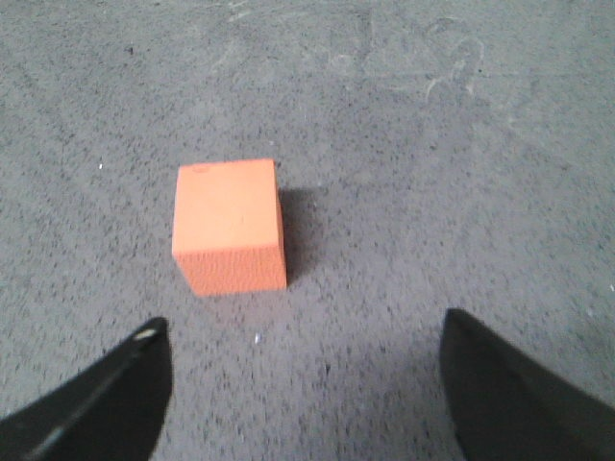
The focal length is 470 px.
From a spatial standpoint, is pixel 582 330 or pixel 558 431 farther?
pixel 582 330

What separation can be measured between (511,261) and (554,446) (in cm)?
26.1

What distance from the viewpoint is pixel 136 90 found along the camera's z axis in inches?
16.72

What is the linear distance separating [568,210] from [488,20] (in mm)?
223

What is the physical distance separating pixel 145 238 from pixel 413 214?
0.625ft

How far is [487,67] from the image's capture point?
416 mm

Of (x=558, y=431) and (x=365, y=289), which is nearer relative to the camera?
(x=558, y=431)

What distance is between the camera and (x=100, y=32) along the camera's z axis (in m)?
0.477

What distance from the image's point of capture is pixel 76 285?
1.038 feet

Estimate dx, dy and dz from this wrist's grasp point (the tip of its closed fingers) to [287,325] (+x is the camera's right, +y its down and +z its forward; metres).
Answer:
(-0.015, 0.033, 0.172)

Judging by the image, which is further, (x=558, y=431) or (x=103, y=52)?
(x=103, y=52)

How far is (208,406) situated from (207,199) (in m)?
0.116

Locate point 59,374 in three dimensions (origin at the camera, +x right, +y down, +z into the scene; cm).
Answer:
(-15.0, 9.1, 28.3)

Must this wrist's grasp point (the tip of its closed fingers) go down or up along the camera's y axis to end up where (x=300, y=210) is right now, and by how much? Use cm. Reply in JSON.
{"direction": "up", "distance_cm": 3.9}

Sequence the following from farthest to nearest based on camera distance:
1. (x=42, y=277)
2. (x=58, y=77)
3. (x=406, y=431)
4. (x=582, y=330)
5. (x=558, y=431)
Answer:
(x=58, y=77) → (x=42, y=277) → (x=582, y=330) → (x=406, y=431) → (x=558, y=431)

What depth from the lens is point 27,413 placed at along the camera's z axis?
7.4 centimetres

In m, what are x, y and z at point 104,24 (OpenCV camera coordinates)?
(-0.211, -0.200, 0.484)

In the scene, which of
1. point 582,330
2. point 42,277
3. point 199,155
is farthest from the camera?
point 199,155

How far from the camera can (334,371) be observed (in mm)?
274

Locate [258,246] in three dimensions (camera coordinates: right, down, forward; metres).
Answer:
(-0.029, 0.014, 0.252)

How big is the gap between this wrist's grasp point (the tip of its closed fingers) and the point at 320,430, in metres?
0.161

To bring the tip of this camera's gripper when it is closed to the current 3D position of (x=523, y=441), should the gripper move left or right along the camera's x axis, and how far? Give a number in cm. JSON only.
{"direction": "right", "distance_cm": 3.4}

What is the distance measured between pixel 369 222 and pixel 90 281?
7.61 inches

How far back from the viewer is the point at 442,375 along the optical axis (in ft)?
0.375

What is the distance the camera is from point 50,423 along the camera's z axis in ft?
0.232

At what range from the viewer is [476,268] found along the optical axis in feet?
1.009
